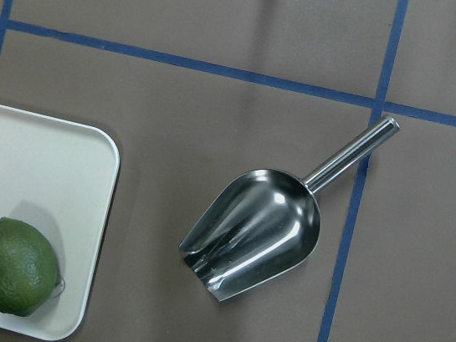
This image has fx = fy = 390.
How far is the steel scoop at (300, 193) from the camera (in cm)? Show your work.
Actual span ~ 23.6 cm
Edge pixels: (198, 276), (393, 120)
Apparent span = sqrt((393 - 198)**2 + (276 - 120)**2) = 250 px
Depth = focal length * actual span / apparent span = 390 * 23.6 / 250 = 36.8 cm
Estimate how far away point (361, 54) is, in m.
0.385
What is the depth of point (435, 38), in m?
0.380
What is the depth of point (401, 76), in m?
0.383
